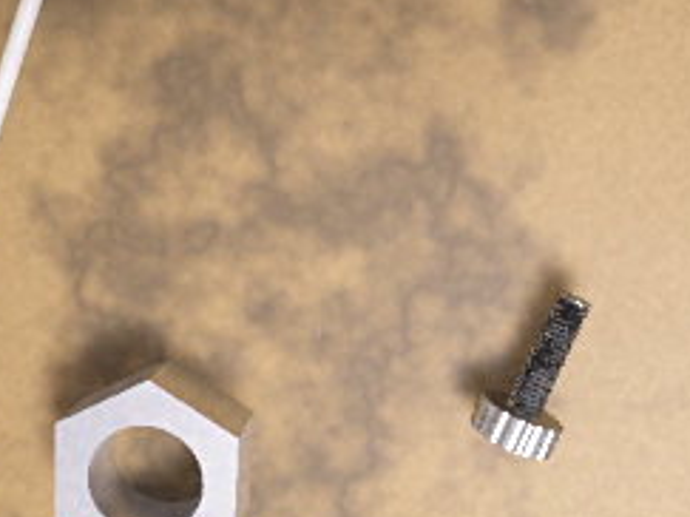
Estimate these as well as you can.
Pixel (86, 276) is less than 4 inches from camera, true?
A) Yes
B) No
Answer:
B
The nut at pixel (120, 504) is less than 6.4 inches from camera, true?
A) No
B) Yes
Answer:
A
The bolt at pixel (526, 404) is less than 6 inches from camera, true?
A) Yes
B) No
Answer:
B
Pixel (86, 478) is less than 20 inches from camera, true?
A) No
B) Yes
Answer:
B
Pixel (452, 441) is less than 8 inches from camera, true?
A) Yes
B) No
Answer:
B
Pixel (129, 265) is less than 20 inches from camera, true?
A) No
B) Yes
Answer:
B
